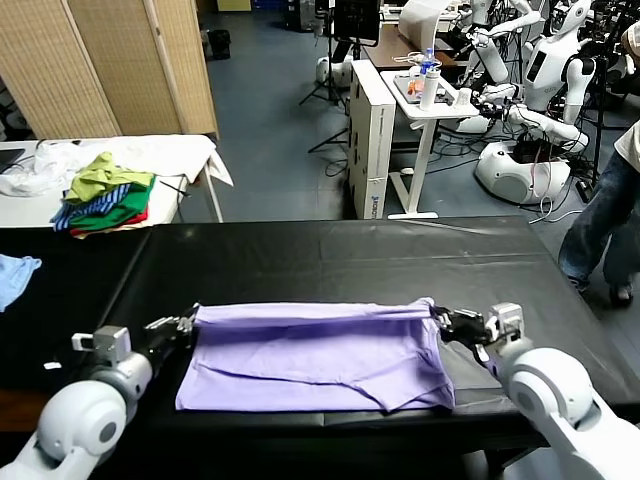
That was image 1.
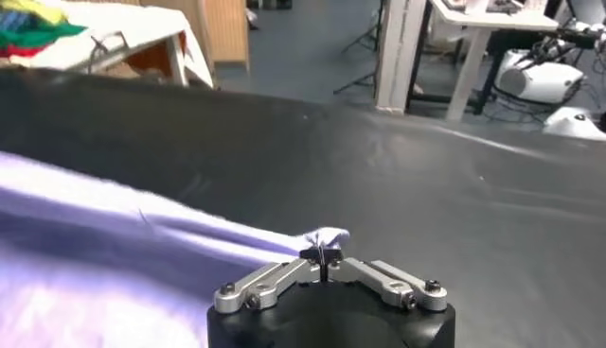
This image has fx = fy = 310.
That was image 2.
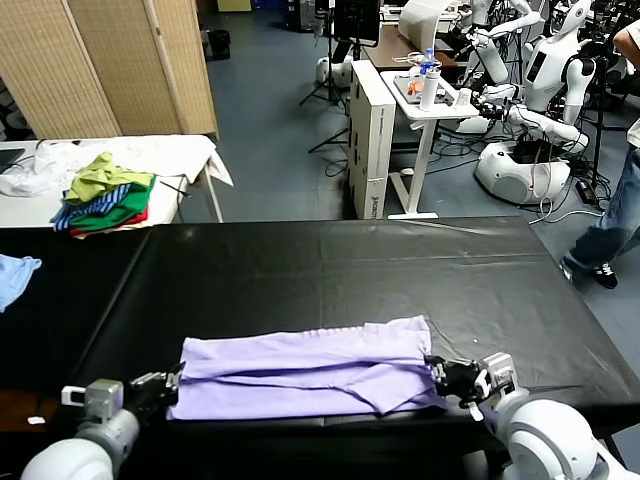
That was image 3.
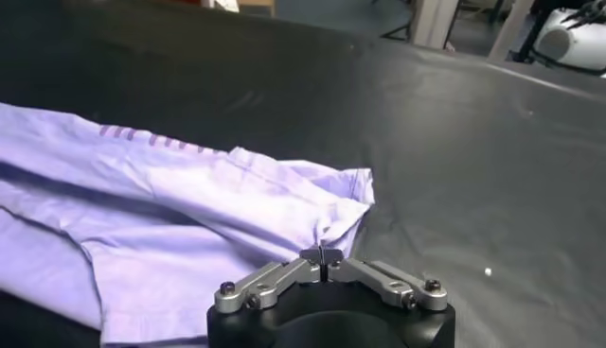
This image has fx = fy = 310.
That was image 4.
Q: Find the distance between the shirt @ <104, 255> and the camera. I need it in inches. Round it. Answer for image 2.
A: 12in
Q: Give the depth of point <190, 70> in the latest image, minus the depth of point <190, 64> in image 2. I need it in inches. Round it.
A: -30in
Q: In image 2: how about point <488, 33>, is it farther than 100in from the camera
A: no
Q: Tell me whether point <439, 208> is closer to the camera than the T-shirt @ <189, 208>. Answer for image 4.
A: no
